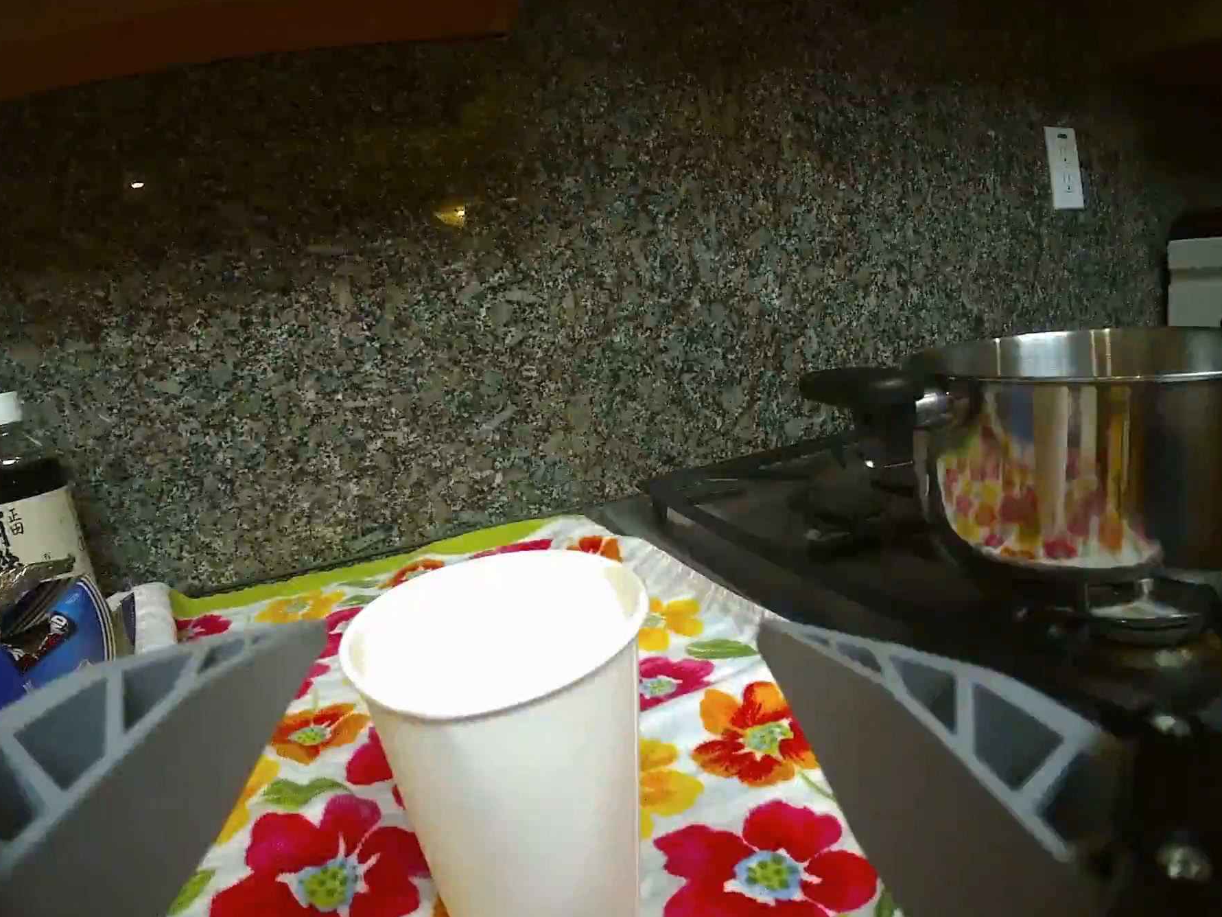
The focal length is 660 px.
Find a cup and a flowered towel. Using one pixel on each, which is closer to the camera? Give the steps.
Cup: at (508, 755), depth ≈ 14.5 cm
Flowered towel: at (764, 867), depth ≈ 20.5 cm
Depths: 14.5 < 20.5
Closer to the camera: cup
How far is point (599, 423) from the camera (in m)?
0.662
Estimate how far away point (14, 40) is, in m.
0.401
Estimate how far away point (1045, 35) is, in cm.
75.5
